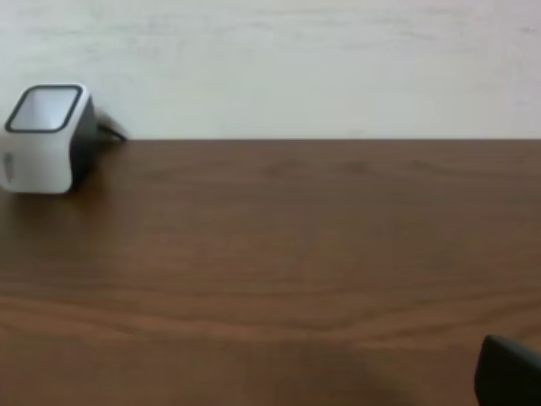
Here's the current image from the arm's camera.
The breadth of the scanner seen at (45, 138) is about 135 millimetres.
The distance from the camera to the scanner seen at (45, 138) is 471 millimetres.
